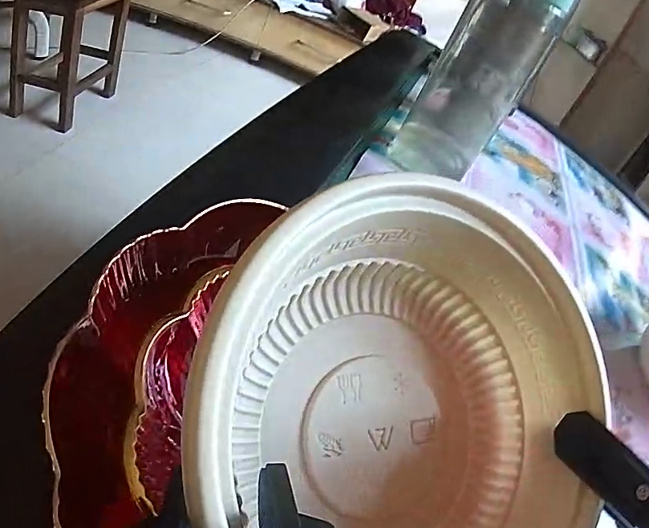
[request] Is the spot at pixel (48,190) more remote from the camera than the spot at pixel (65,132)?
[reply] no
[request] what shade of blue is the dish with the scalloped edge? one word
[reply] Red
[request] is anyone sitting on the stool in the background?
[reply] No, the stool is empty.
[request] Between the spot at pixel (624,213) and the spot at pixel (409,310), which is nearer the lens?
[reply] the spot at pixel (409,310)
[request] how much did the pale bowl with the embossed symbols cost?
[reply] Can't tell the bowl's price from the photo.
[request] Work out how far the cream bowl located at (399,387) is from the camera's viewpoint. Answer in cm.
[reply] 15.9 centimeters
